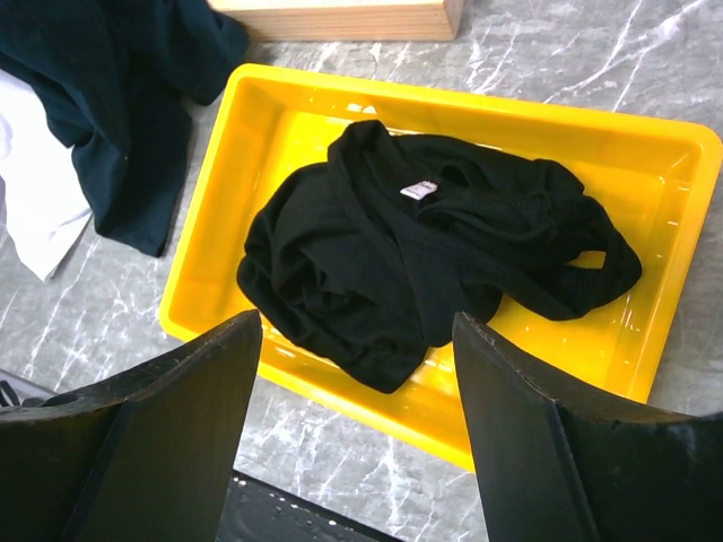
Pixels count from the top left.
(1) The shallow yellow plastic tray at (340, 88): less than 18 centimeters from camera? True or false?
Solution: false
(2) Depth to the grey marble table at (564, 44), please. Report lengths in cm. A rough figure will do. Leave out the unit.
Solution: 35
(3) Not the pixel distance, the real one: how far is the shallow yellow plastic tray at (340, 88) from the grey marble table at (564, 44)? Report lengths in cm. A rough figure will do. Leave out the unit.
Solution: 18
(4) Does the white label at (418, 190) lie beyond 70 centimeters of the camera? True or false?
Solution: false
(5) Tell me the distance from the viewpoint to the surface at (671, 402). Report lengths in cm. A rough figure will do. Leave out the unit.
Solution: 30
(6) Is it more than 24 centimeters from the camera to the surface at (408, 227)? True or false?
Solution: true
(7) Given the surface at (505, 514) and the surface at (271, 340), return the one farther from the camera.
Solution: surface at (271, 340)
